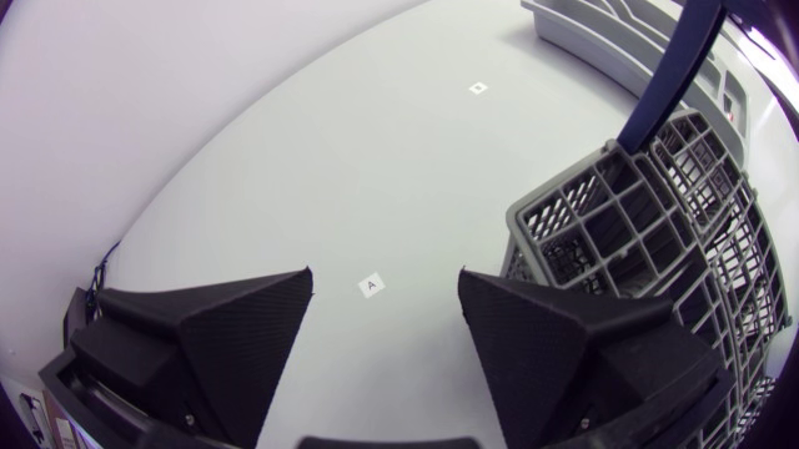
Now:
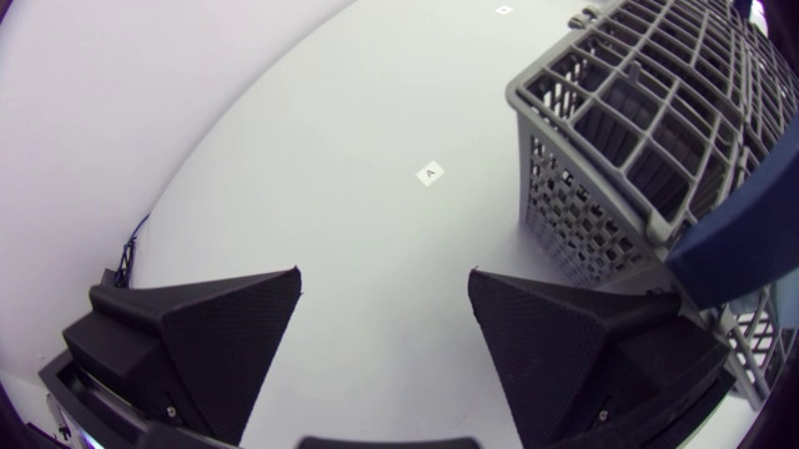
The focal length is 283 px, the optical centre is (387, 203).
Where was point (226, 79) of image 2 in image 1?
[197, 121]
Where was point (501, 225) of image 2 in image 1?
[431, 344]
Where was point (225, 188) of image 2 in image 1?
[189, 244]
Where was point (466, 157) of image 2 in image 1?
[409, 272]
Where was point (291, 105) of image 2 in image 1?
[254, 169]
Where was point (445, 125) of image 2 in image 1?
[394, 231]
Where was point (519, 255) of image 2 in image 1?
[444, 373]
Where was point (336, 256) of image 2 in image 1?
hidden
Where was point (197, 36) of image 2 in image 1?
[170, 76]
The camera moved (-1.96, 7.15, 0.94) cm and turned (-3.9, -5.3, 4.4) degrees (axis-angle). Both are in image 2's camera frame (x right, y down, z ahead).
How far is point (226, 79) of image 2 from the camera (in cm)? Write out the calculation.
In image 1: (197, 121)
Lens distortion: too large to triangulate
Depth ≈ 39.8 cm
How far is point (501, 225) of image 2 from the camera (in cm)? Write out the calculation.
In image 1: (431, 344)
Lens distortion: too large to triangulate
Depth ≈ 17.7 cm
